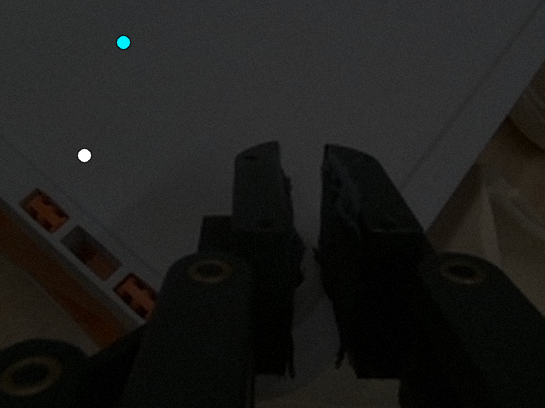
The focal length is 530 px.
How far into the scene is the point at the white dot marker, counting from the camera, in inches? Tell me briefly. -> 4.0 inches, roughly.
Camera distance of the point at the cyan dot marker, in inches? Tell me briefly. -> Around 4.7 inches.
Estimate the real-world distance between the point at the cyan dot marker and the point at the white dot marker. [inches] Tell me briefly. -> 1.3 inches or so.
